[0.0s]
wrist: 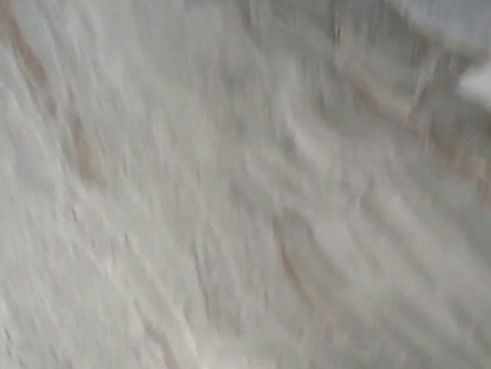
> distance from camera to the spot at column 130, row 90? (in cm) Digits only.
27.6
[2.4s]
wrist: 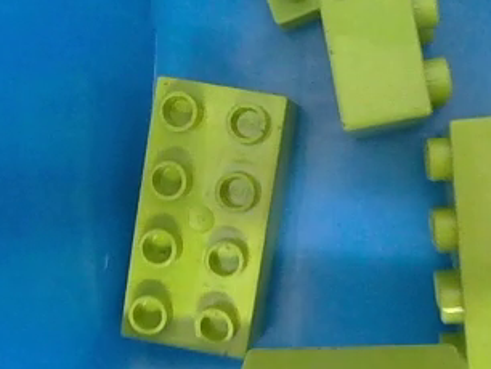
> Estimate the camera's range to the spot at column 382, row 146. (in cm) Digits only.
16.1
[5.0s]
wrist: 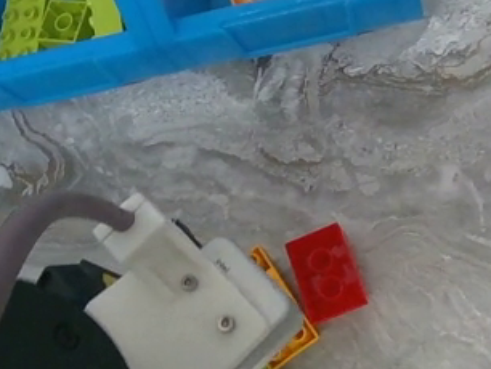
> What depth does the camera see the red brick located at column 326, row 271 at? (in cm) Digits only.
32.9
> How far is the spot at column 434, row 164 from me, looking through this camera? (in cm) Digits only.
34.9
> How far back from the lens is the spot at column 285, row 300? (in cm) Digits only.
21.0
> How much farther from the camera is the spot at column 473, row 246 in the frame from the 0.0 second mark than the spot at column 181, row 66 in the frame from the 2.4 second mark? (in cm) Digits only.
6.2
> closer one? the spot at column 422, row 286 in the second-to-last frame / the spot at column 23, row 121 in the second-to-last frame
spot at column 23, row 121 in the second-to-last frame
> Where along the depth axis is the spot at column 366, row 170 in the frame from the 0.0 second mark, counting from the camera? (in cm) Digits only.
25.1
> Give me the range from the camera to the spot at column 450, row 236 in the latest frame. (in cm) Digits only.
33.2
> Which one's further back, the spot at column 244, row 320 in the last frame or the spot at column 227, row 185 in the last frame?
spot at column 227, row 185 in the last frame
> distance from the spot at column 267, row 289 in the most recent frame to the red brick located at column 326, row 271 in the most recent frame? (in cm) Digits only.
12.4
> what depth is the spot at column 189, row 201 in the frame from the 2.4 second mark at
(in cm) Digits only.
15.2
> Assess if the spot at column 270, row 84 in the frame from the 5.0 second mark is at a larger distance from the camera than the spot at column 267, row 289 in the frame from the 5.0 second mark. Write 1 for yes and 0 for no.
1
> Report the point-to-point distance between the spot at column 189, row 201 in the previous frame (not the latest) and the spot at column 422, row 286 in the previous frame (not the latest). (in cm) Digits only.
6.4
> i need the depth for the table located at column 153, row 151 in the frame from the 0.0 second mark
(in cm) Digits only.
26.5
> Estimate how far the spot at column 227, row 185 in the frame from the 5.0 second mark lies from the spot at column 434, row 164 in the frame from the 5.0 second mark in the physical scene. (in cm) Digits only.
12.6
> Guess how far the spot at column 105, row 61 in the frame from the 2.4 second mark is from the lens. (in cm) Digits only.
15.4
